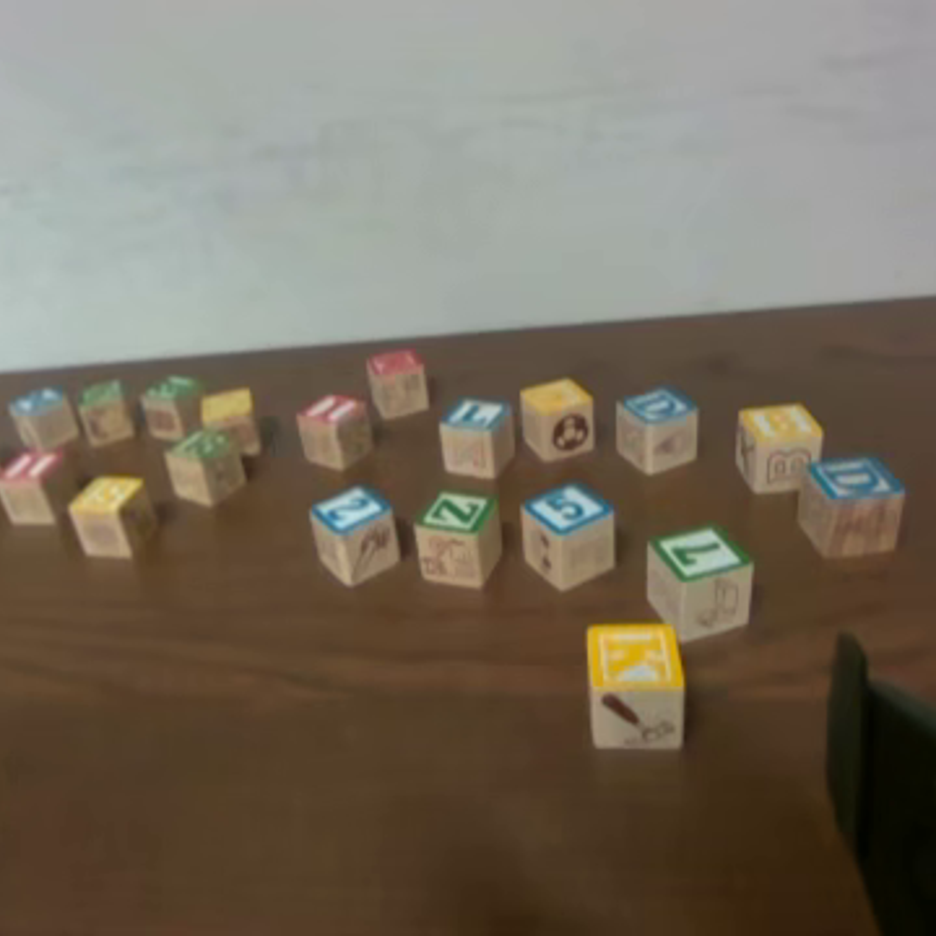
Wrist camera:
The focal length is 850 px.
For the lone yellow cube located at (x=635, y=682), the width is 31 millimeters.
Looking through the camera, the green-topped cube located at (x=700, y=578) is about 318 millimeters away.
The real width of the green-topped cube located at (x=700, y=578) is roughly 41 millimeters.
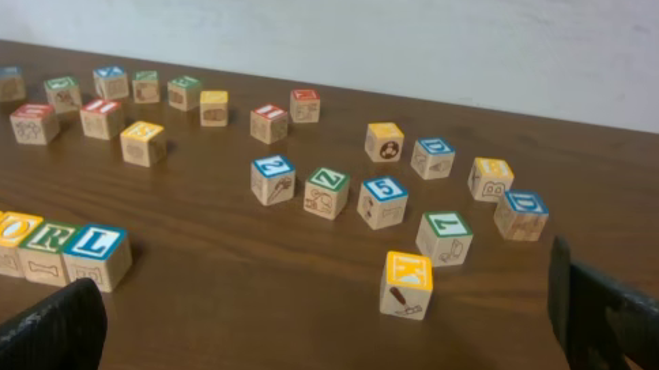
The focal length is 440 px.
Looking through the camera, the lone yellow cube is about 286 millimeters away.
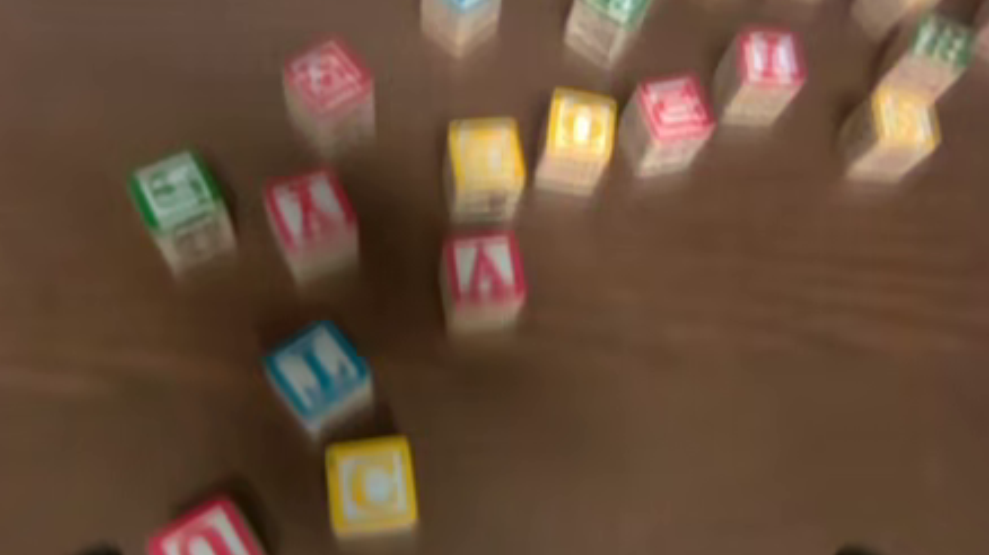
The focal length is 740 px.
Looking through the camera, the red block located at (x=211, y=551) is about 249 millimeters away.
